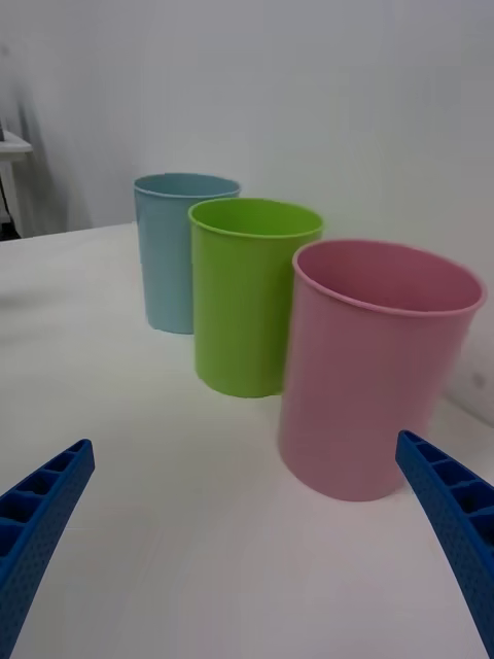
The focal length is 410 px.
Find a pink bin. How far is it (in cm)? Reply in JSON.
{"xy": [367, 344], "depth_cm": 30.8}
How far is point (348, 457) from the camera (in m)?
0.374
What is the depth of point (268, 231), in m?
0.567
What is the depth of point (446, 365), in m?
0.327
